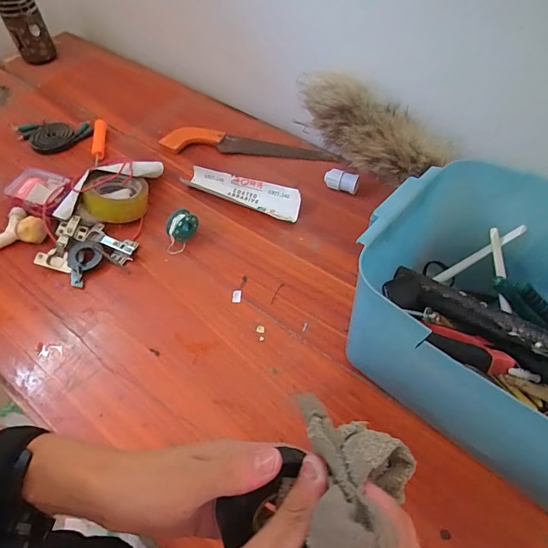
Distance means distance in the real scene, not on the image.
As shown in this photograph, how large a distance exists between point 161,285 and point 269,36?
0.507m

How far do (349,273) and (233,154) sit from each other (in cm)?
38.0

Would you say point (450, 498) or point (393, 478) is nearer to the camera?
point (393, 478)

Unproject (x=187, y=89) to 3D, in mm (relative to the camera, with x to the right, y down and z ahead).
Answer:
(-219, -467, 1018)

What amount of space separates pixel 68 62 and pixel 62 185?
61.0cm

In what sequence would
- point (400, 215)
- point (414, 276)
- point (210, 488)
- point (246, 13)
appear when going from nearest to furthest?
1. point (210, 488)
2. point (400, 215)
3. point (414, 276)
4. point (246, 13)

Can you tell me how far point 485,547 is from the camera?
17.73 inches

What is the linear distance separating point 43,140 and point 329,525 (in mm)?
950

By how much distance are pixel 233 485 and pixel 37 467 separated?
0.134 m

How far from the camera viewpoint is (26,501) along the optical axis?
0.868ft

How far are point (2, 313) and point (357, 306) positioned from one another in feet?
1.815

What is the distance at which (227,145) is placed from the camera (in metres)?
0.870

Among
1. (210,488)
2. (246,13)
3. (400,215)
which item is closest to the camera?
(210,488)

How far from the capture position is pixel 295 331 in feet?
1.996

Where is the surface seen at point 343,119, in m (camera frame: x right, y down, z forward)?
(0.116, -0.256, 0.666)

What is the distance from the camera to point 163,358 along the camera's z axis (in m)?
0.582

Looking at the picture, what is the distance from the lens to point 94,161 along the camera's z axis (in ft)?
2.804

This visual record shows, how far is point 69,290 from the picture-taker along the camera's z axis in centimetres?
65.8

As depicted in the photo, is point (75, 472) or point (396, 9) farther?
point (396, 9)

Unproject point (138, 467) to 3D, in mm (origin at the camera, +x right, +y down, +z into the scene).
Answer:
(-85, 122, 252)

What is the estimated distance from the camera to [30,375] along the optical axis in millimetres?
569

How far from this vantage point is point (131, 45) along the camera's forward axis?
1154mm

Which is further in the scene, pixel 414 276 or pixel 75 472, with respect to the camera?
pixel 414 276
